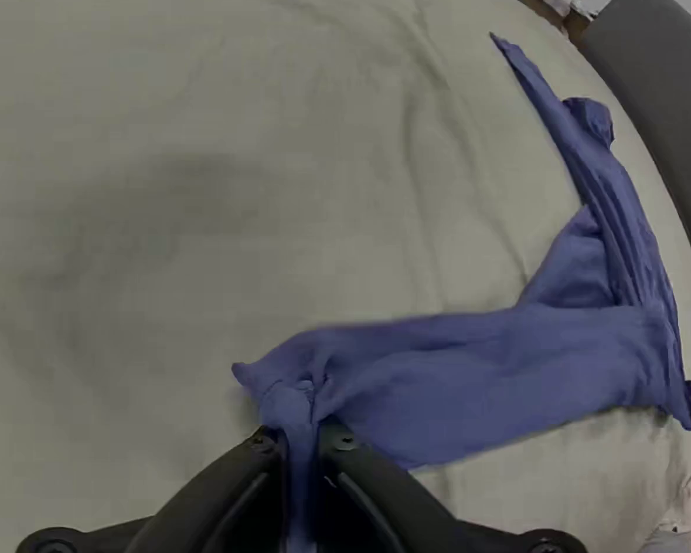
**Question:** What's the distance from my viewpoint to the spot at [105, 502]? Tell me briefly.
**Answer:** Looks like 0.088 m.

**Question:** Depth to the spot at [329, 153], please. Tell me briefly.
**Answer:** 0.187 m, roughly.

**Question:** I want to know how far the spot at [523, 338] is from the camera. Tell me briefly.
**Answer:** Maybe 0.193 m.

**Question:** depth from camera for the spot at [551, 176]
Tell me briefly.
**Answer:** It's roughly 0.294 m from the lens.

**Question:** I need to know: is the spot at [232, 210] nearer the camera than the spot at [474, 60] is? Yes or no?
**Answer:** yes

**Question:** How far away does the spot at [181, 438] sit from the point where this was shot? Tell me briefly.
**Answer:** The depth is 0.109 m.

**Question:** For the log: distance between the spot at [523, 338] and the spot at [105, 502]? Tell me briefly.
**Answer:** approx 0.236 m

